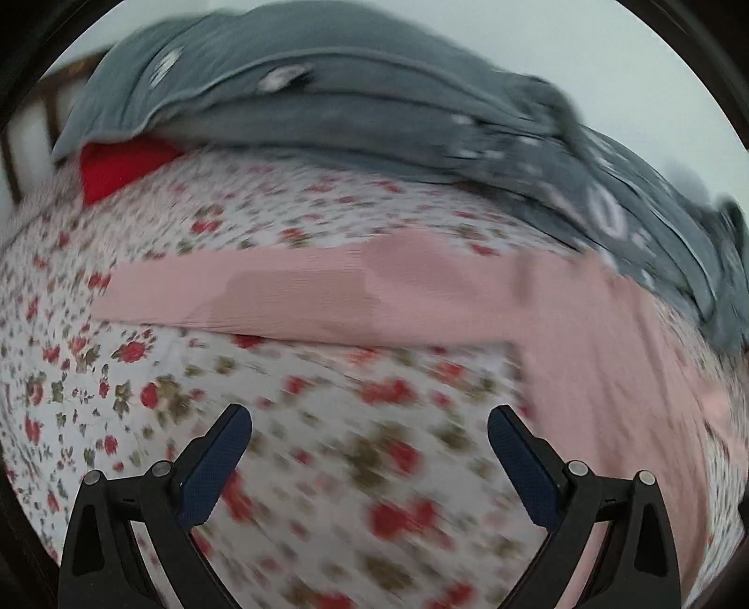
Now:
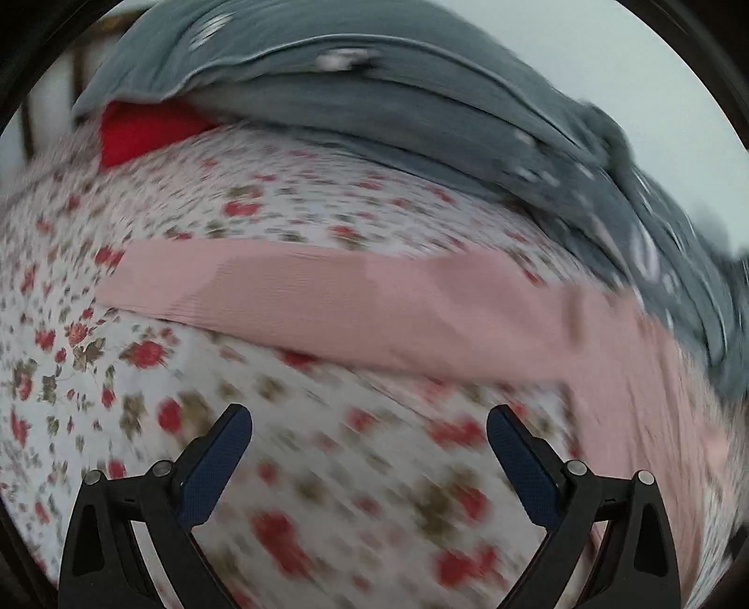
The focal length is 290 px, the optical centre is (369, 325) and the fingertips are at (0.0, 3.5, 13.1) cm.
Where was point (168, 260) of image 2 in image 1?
[147, 277]
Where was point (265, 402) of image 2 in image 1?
[221, 378]
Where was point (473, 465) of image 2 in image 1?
[403, 422]
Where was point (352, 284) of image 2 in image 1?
[294, 275]
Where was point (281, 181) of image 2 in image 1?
[241, 197]
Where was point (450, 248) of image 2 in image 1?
[389, 232]
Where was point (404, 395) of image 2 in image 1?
[335, 363]
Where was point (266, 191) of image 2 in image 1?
[227, 208]
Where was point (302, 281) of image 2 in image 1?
[253, 279]
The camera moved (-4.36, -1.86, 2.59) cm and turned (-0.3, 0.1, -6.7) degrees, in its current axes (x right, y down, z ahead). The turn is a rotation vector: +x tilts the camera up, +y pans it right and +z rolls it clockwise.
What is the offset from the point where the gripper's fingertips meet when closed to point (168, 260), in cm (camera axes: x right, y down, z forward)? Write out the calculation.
Same point in image 1: (147, 277)
Lens distortion: too large to triangulate
Depth ≈ 18.1 cm
Right of the camera ≈ -15.7 cm
Down from the camera ≈ -5.1 cm
From the fingertips = (right, down, depth) − fingertips = (-15.7, -5.1, 18.1) − (0.0, 3.5, 13.1) = (-15.7, -8.6, 5.0) cm
If I closed now, would that point be between the fingertips? no
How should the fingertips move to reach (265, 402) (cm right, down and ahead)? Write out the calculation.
Same point in image 1: (221, 378)
Lens distortion: too large to triangulate
Depth ≈ 13.7 cm
Right of the camera ≈ -5.3 cm
Down from the camera ≈ 3.9 cm
From the fingertips = (right, down, depth) − fingertips = (-5.3, 3.9, 13.7) − (0.0, 3.5, 13.1) = (-5.3, 0.4, 0.6) cm
If I closed now, would that point be between the fingertips? no
